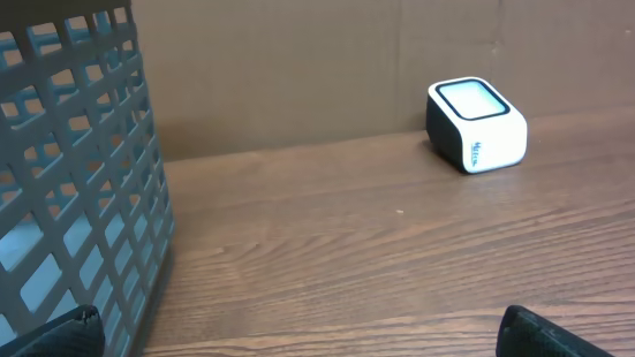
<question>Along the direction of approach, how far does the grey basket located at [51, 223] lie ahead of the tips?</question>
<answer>8.1 centimetres</answer>
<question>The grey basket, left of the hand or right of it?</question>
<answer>Left</answer>
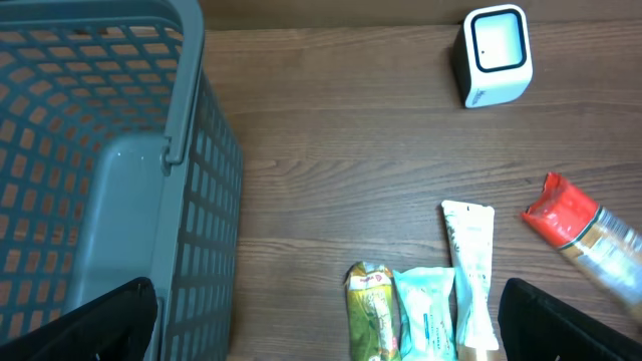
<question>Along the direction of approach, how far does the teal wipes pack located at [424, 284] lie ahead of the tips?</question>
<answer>25.4 centimetres</answer>
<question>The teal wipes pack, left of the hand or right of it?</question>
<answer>Right</answer>
